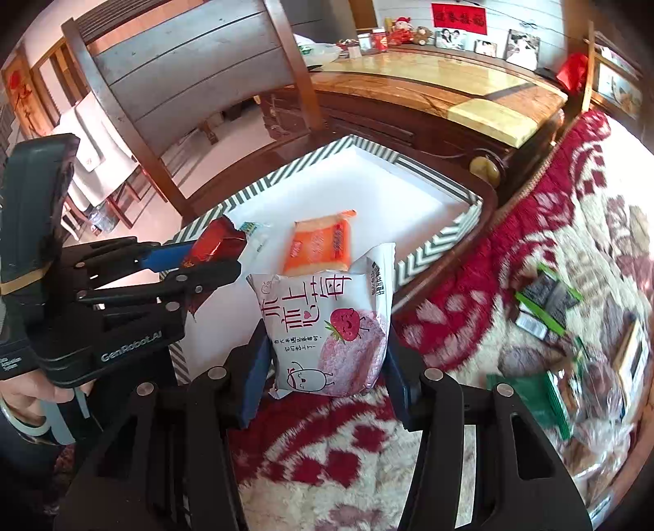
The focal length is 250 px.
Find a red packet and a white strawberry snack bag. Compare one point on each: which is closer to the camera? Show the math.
Red packet: pixel (221, 242), depth ~ 15.7 cm
White strawberry snack bag: pixel (328, 321), depth ~ 9.6 cm
Comparison: 9.6 < 15.7
Closer: white strawberry snack bag
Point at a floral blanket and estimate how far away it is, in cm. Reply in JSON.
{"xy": [319, 463], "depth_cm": 15.5}
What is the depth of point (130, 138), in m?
0.29
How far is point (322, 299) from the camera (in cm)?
9.7
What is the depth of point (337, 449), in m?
0.16
